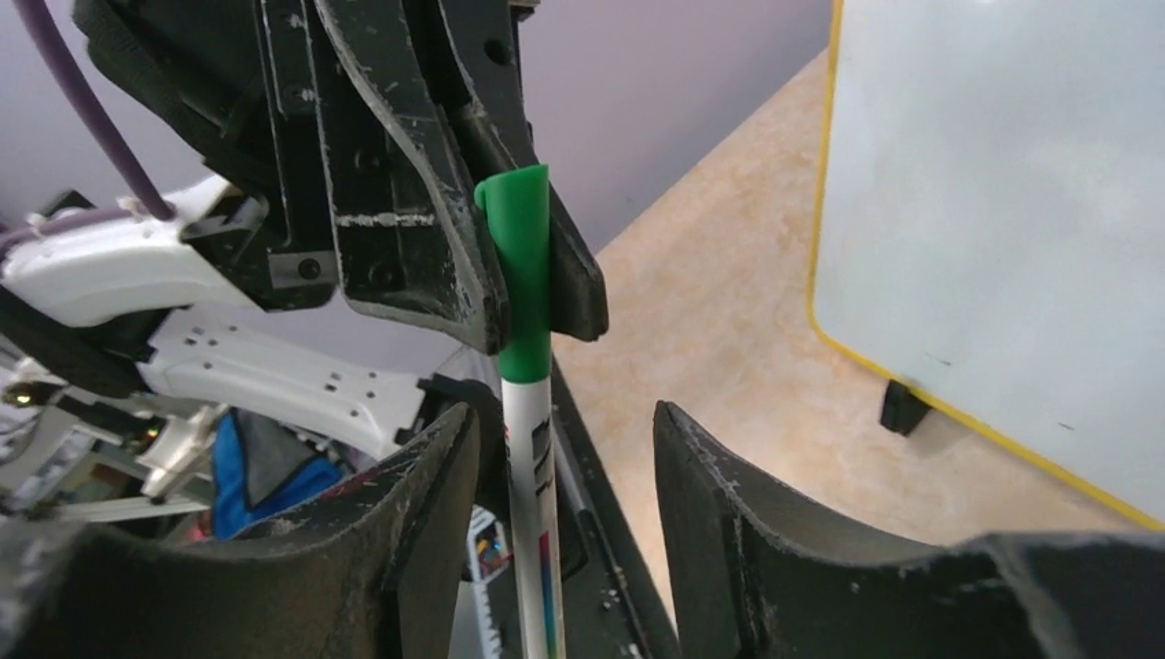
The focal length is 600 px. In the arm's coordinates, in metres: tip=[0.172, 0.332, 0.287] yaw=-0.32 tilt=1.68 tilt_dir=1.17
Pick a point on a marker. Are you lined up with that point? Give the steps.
Marker: at (511, 195)
Going straight down, the gripper lands at: (567, 415)
Error right in the image ≈ 0.029 m (as if seen from straight overhead; perspective puts the point's pixel left of the landing spot)
Error up in the image ≈ -0.001 m
Image right, in the arm's axes = (cos(yaw), sin(yaw)) = (cos(-0.32), sin(-0.32)) = (0.949, -0.315)
Image up, in the arm's axes = (-sin(yaw), cos(yaw)) = (0.315, 0.949)
Move = error right · image right + error up · image up = 0.029 · (0.949, -0.315) + (-0.001) · (0.315, 0.949) = (0.027, -0.010) m
New position = tip + move = (0.172, 0.332) + (0.027, -0.010) = (0.199, 0.322) m
Distance to move = √(0.027² + (-0.010)²) = 0.029 m
Lined up (within 0.02 m)? 0.029 ≥ 0.02, so no
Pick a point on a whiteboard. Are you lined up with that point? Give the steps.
Whiteboard: at (988, 291)
Going straight down, the gripper lands at: (567, 415)
Error right in the image ≈ 0.129 m
Error up in the image ≈ 0.134 m
Image right, in the arm's axes = (cos(yaw), sin(yaw)) = (cos(-0.32), sin(-0.32)) = (0.949, -0.315)
Image up, in the arm's axes = (-sin(yaw), cos(yaw)) = (0.315, 0.949)
Move = error right · image right + error up · image up = 0.129 · (0.949, -0.315) + 0.134 · (0.315, 0.949) = (0.165, 0.087) m
New position = tip + move = (0.172, 0.332) + (0.165, 0.087) = (0.337, 0.419) m
Distance to move = √(0.165² + 0.087²) = 0.187 m
Lined up (within 0.02 m)? 0.187 ≥ 0.02, so no
